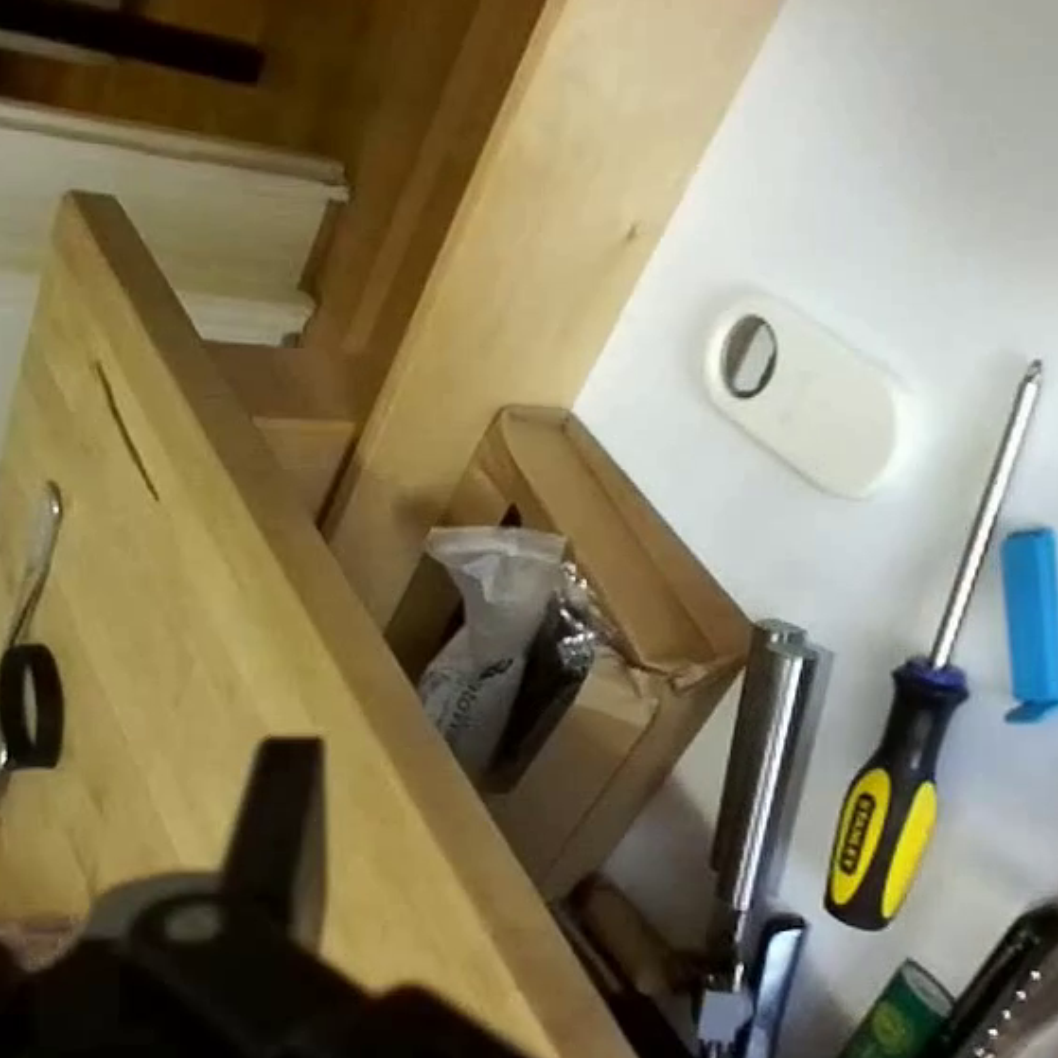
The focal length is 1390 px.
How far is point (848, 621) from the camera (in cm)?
52.2
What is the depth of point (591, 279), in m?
0.58
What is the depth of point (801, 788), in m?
0.52
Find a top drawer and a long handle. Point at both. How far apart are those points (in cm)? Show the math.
Top drawer: at (216, 642), depth ≈ 48.9 cm
Long handle: at (888, 803), depth ≈ 48.4 cm
Difference across the image ≈ 24.1 cm
Depth difference = 48.9 - 48.4 = 0.5 cm
Straight-line distance = √(difference across the image² + depth difference²) = √(24.1² + 0.5²) = 24.1 cm
